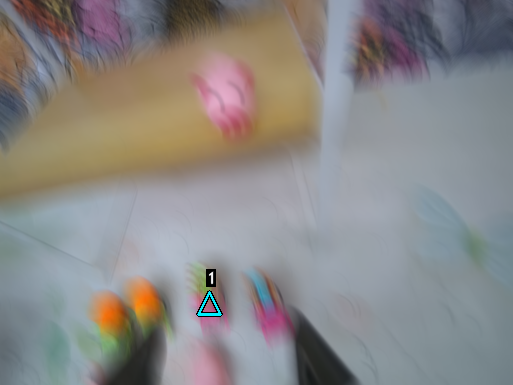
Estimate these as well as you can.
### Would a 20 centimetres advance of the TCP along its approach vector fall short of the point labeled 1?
no

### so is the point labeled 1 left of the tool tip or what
yes

